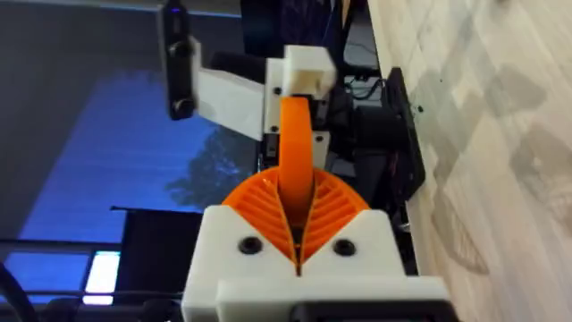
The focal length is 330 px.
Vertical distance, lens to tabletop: 18.4 cm
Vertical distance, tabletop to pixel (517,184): 0.0 cm
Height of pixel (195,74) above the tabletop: 27.4 cm
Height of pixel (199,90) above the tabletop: 26.9 cm
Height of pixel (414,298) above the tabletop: 14.6 cm
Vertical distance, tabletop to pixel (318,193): 16.4 cm
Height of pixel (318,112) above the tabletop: 14.4 cm
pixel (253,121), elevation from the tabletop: 20.7 cm
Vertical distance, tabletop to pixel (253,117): 20.7 cm
